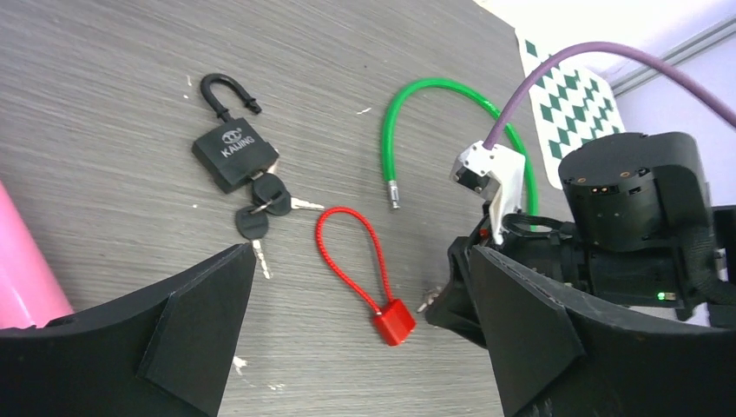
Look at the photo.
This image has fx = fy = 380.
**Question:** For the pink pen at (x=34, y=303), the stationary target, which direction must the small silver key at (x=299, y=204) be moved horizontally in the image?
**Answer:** Left

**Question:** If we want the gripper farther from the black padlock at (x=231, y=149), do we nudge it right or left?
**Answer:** Right

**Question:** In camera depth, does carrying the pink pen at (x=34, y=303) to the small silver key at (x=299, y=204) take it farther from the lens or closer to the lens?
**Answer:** Farther

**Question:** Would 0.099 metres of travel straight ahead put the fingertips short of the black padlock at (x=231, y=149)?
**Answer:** Yes

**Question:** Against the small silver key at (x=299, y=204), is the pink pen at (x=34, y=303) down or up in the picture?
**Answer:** Down

